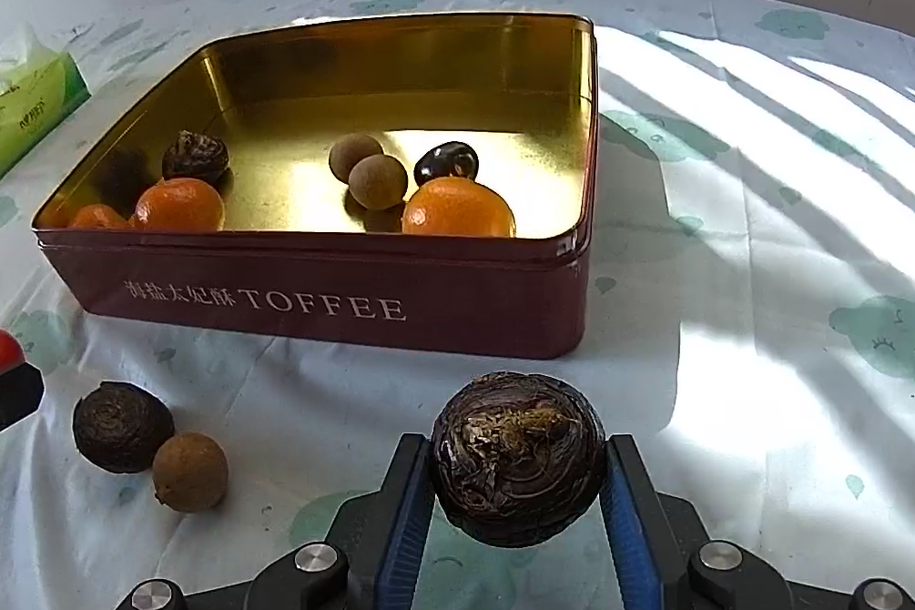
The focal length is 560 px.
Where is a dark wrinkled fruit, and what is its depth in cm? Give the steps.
Location: (517, 471)
Edge pixels: (429, 460), (605, 460)
Span in pixels = 605 - 429 = 176 px
Physical span ~ 3.6 cm
Distance from the camera = focal length * physical span / span in pixels = 560 * 3.6 / 176 = 11.5 cm
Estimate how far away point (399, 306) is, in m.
0.171
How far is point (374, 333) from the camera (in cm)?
18.4
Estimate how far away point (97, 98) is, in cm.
37.4
